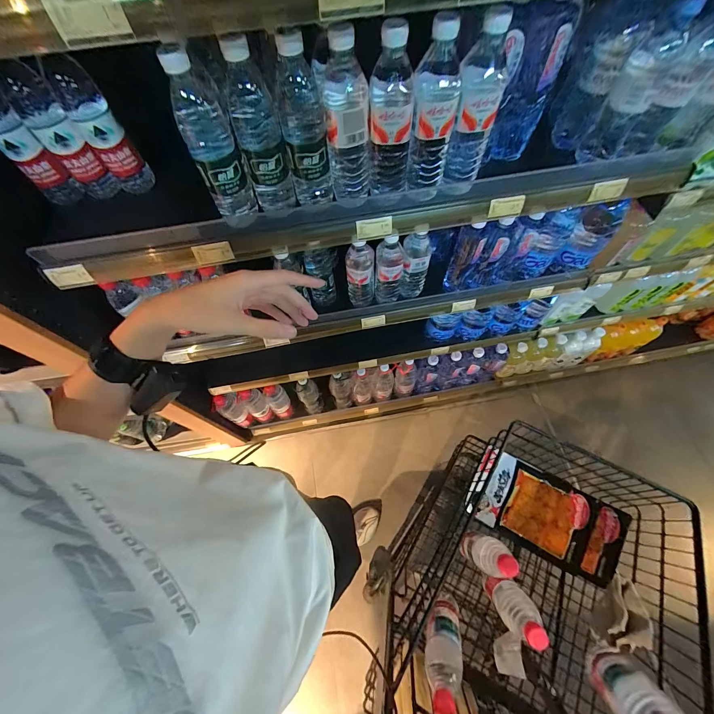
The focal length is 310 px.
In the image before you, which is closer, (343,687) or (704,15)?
(704,15)

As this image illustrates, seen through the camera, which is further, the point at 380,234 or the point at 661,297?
the point at 661,297

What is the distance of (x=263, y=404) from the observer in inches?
49.48

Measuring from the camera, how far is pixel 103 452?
0.311m

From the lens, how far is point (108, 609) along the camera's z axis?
0.173 meters

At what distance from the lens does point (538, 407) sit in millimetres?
1552

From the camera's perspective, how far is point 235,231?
556 mm

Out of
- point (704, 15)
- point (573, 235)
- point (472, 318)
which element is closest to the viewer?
point (704, 15)

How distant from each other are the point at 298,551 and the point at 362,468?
1118 mm

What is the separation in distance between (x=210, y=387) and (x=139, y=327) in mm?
816

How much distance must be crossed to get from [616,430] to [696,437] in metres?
0.310

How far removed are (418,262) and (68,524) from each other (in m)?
0.707

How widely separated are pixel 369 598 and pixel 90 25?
4.822 feet

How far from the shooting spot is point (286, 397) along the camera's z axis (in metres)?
1.268

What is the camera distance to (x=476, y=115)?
1.478 feet

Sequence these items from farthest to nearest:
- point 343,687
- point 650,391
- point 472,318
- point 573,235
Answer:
1. point 650,391
2. point 343,687
3. point 472,318
4. point 573,235

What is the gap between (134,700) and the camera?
6.06 inches

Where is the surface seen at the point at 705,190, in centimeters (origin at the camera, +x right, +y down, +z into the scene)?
(72.4, -34.7, 65.3)

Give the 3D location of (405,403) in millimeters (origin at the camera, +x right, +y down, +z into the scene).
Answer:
(226, 214, 1454)

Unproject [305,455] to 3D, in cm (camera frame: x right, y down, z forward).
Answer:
(-25.0, 47.3, 151.0)

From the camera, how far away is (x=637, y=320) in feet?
3.992

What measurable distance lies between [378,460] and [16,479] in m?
1.392

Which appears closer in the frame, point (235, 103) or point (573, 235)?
point (235, 103)
